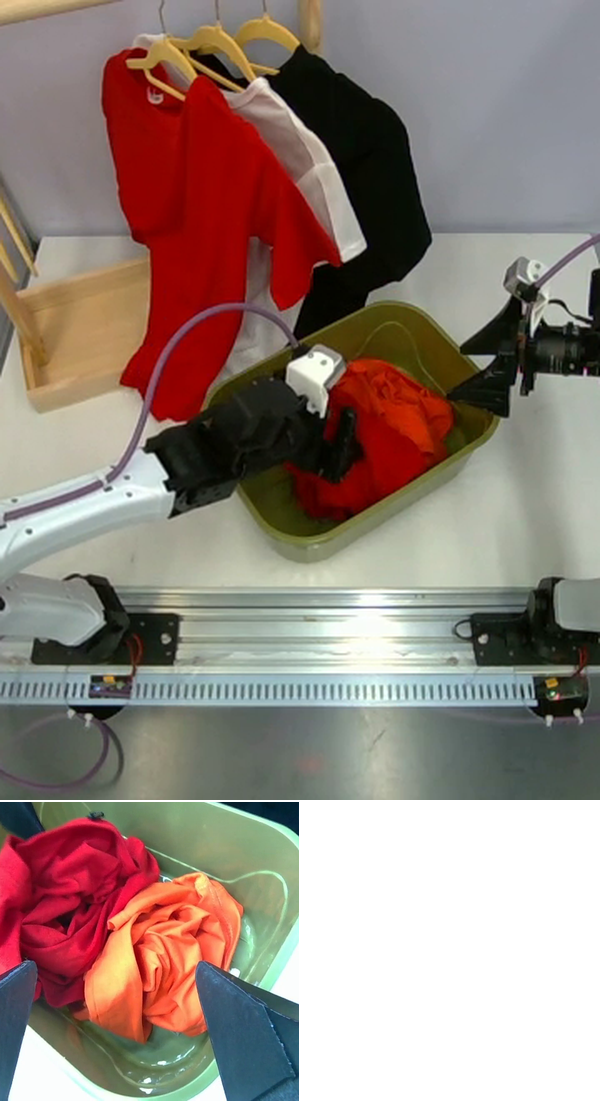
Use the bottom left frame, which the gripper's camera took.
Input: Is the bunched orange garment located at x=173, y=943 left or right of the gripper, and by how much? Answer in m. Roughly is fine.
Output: 0.06 right
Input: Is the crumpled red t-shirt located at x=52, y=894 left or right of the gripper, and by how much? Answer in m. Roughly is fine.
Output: 0.06 left
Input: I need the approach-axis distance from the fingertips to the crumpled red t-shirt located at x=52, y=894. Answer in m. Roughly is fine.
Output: 0.12
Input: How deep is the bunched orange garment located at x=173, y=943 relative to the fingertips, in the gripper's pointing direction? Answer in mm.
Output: 99
